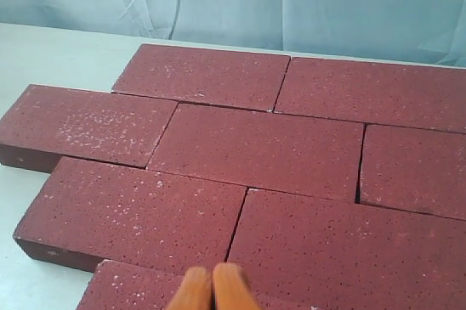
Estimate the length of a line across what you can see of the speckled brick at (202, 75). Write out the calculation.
Actual size ≈ 23.1 cm
Endpoints: (125, 69), (281, 83)
Size in pixels = √((281 - 125)² + (83 - 69)²) = 157 px
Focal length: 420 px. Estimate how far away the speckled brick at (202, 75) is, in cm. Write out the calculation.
Distance from the camera = focal length × actual size / size in pixels = 420 × 23.1 / 157 = 61.8 cm
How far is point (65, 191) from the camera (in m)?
0.49
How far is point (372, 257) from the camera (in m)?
0.39
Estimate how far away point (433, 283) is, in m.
0.37
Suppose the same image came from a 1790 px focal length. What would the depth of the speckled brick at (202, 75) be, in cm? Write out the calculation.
Distance from the camera = focal length × actual size / size in pixels = 1790 × 23.1 / 157 = 263.4 cm
